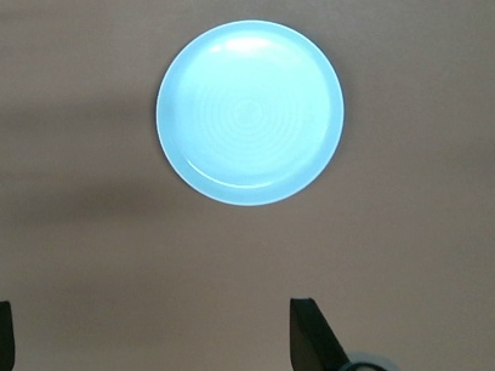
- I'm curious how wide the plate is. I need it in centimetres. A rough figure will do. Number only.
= 18
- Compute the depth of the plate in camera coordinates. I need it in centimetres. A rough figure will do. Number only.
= 48
